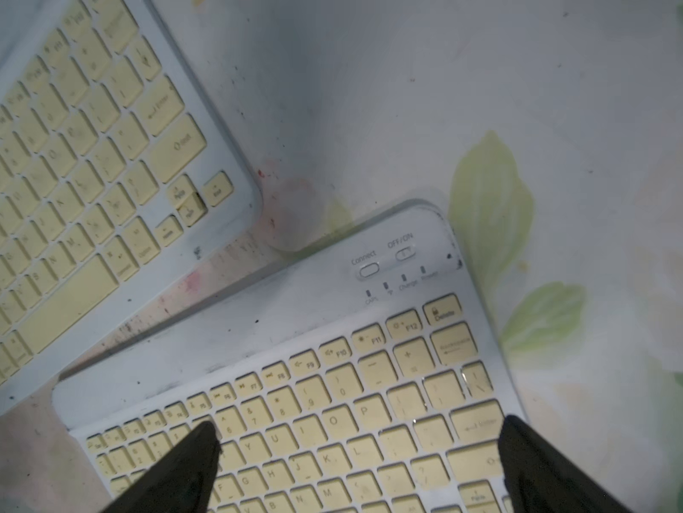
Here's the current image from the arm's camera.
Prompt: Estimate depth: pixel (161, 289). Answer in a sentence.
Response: Pixel (161, 289) sits about 0.157 m away.

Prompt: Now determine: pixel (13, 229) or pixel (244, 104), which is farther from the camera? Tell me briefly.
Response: Probably pixel (13, 229).

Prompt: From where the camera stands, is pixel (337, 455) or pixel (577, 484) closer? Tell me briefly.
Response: Looks like pixel (577, 484).

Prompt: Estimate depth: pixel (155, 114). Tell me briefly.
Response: About 0.139 m from the camera.

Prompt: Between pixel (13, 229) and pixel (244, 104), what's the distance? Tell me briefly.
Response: Somewhere around 0.163 m.

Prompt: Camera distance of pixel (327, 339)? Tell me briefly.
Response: Roughly 0.138 m from the viewpoint.

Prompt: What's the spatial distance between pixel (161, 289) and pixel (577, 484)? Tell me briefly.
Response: Around 0.180 m, point to point.

